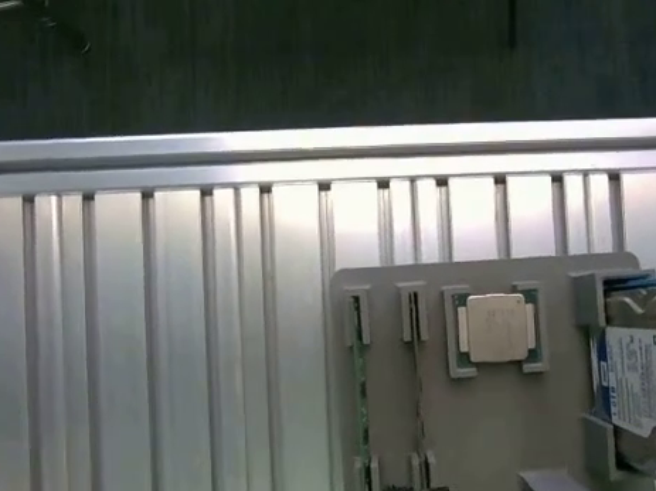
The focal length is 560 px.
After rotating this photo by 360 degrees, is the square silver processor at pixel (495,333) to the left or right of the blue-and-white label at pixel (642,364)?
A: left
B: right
A
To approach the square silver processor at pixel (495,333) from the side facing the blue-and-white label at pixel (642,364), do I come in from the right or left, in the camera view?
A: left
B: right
B
